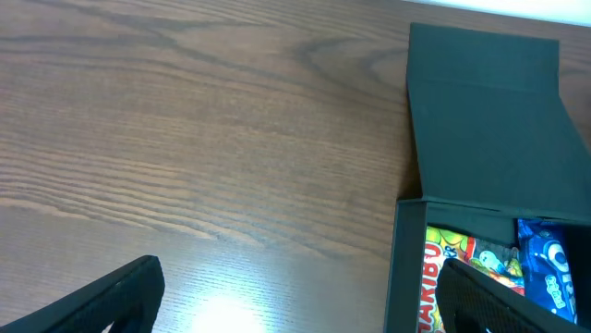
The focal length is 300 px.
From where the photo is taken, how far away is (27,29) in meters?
0.403

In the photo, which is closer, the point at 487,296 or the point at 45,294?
the point at 487,296

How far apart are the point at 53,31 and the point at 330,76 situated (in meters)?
0.380

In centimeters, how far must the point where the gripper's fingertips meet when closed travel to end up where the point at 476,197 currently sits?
26.8

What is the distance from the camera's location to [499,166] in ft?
1.048

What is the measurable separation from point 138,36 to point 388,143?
0.362 metres

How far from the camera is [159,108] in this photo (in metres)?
0.388

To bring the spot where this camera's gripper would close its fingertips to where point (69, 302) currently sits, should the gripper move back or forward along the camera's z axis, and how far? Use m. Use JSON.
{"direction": "back", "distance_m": 0.032}

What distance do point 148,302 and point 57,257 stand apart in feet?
1.247

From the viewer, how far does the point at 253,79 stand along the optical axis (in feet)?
1.292

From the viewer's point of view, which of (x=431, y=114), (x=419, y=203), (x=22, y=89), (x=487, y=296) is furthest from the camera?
(x=22, y=89)

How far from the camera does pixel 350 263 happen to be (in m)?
0.364

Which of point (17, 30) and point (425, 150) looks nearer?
point (425, 150)

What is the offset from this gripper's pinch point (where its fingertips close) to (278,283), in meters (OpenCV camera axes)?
(-0.022, 0.107, 0.266)

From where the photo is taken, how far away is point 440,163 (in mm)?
316

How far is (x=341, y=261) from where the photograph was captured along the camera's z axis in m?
0.364

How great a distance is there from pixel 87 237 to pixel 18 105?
199 millimetres

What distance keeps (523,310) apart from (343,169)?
12.51 inches

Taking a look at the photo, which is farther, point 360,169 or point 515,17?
point 515,17

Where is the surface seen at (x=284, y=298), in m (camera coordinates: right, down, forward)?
(-0.015, 0.157, 0.359)

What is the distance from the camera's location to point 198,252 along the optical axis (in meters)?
0.365

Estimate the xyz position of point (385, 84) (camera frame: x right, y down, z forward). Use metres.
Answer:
(0.116, -0.108, 0.393)

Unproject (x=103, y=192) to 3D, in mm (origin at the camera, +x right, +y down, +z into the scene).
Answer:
(-244, 33, 374)

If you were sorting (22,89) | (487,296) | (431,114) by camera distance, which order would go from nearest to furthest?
(487,296) → (431,114) → (22,89)

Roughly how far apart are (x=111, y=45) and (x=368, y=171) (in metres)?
0.381

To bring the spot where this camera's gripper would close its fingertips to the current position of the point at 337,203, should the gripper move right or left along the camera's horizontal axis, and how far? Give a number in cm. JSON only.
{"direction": "right", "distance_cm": 5.1}

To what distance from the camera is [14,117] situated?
387mm
